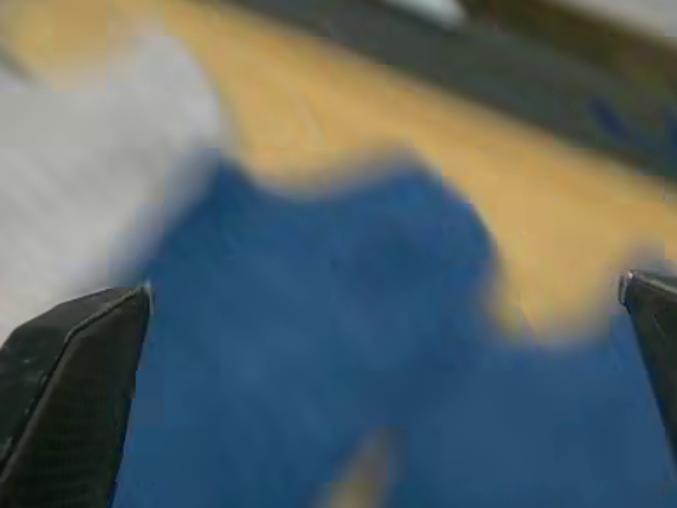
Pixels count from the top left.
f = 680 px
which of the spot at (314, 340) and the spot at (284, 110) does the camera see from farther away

spot at (284, 110)

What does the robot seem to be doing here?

It seems to be reaching down with its gripper open to handle a piece of blue cloth.

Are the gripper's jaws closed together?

No, they are spread wide apart.

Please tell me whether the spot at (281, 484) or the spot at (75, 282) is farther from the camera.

spot at (75, 282)

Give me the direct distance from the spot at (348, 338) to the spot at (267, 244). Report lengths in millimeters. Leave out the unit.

45

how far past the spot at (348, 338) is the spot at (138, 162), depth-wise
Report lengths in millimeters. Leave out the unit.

35

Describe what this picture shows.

A blurry close-up shows a blue, cloth-like item and a whitish one on a light wooden surface, with a dark gripper jaw at each side and a dark grey strip along the top.

